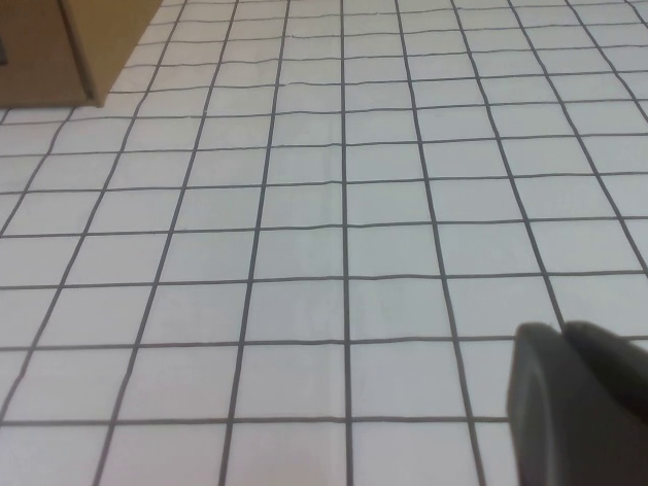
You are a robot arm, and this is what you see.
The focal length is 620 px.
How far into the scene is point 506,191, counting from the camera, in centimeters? The depth is 35.1 cm.
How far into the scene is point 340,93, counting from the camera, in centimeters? The depth is 44.3 cm.
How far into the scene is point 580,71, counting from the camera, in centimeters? The depth is 44.1 cm.
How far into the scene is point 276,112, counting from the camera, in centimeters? The depth is 42.9 cm.
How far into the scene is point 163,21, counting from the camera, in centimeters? The depth is 55.6 cm.
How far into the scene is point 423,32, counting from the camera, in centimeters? The depth is 50.4 cm.
